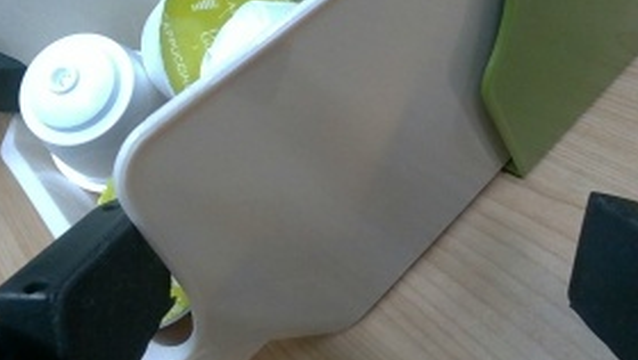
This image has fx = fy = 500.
The surface at (x=87, y=267) from the surface at (x=616, y=26), distance (m)? Roughly is fine. Format: JSON -> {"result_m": 0.19}
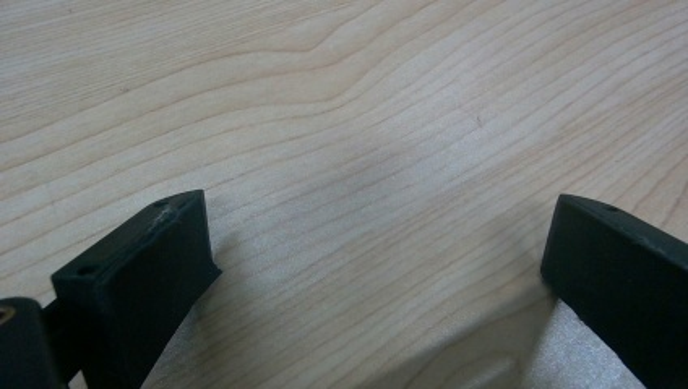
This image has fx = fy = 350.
The surface at (x=476, y=180) from the surface at (x=326, y=41), distance (m)? Roughly is fine. Format: JSON -> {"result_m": 0.08}
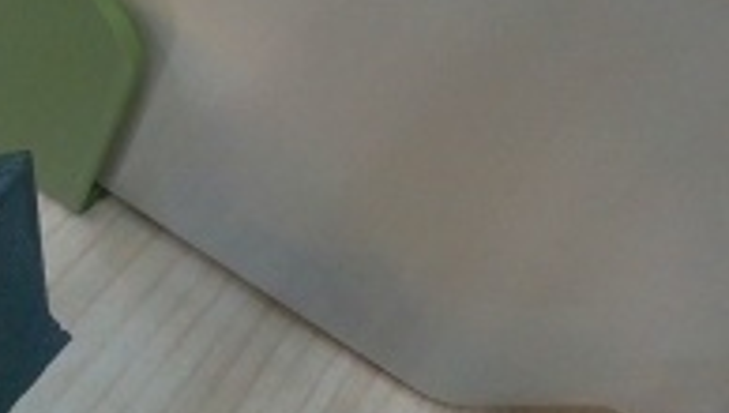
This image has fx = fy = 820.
The surface at (x=362, y=313) from the surface at (x=595, y=39), distance (m)? Roughly is fine. Format: JSON -> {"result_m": 0.08}
